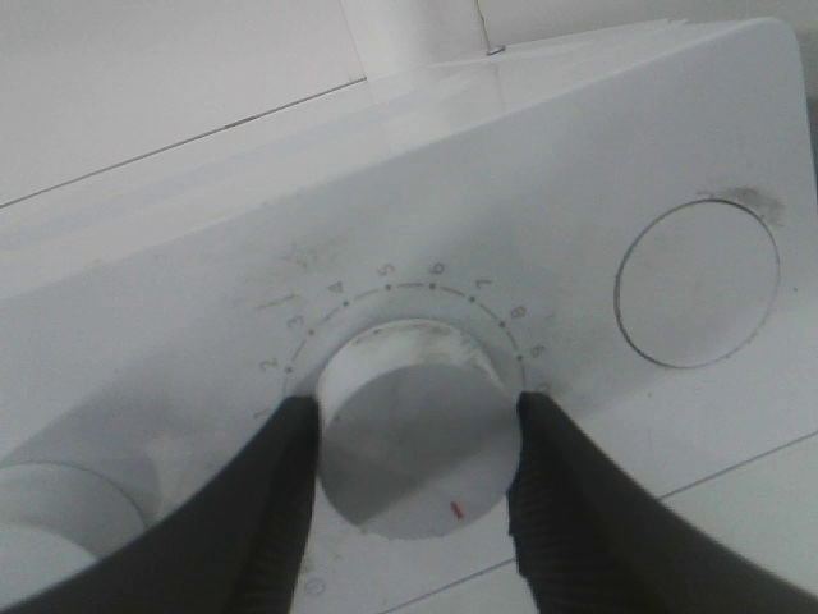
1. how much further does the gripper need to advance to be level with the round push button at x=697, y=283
Estimated 2.0 cm.
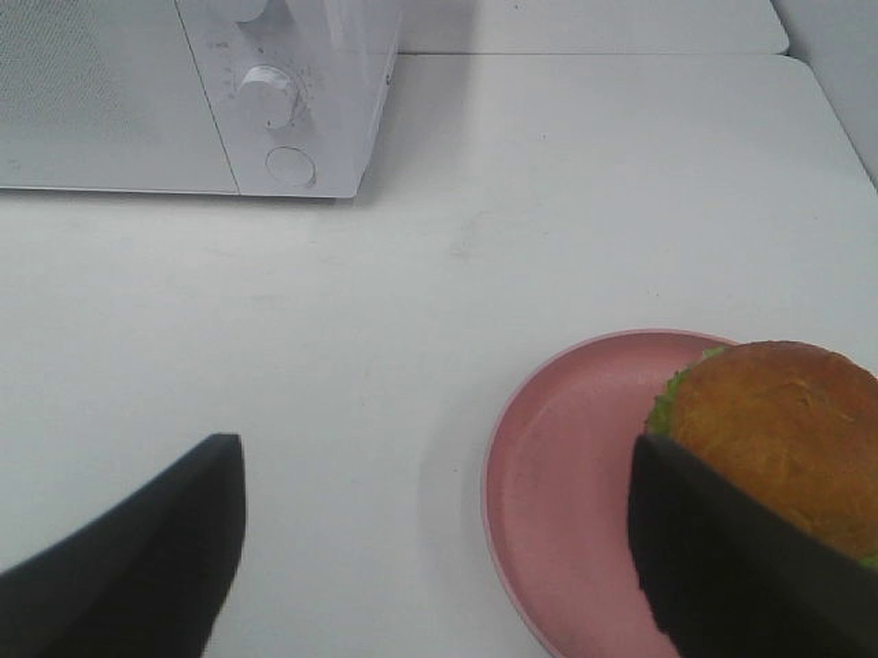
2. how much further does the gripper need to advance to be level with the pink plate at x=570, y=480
Estimated 21.3 cm.
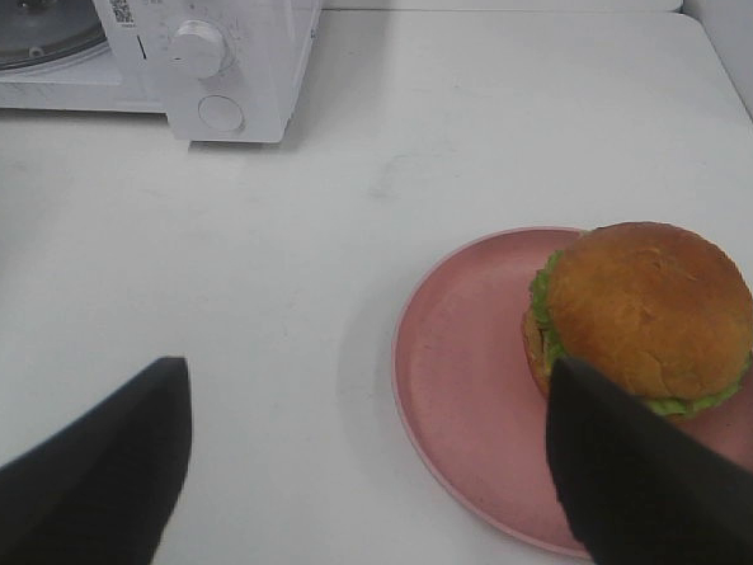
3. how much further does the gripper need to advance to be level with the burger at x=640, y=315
Estimated 16.8 cm.
